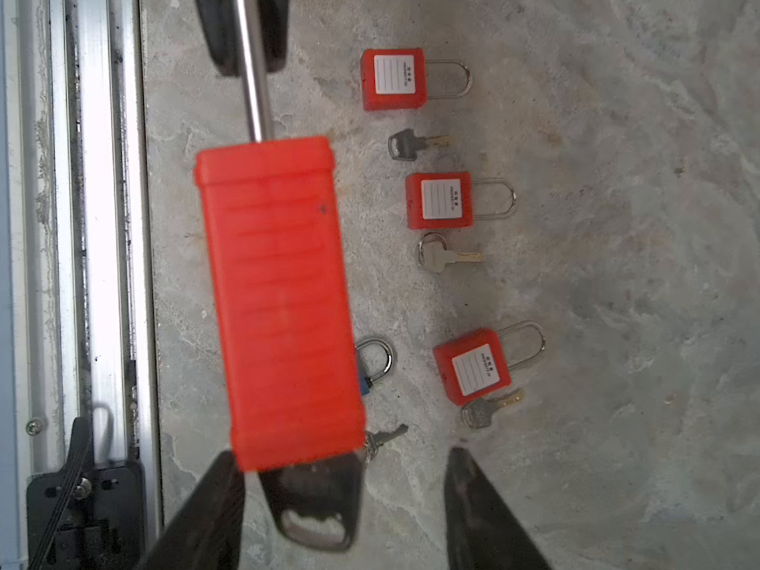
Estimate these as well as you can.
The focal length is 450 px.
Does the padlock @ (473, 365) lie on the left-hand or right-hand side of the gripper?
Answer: right
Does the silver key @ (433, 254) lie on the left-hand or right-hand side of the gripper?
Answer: right
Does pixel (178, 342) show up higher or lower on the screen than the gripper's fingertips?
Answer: higher
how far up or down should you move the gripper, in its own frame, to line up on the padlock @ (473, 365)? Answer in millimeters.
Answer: down by 152 mm
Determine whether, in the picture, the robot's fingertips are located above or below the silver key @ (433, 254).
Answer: below
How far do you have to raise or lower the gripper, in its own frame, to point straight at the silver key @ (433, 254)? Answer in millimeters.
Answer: down by 94 mm
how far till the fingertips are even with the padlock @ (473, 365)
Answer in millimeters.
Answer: 189 mm
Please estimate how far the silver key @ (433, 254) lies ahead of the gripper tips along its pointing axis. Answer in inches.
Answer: 9.5 in
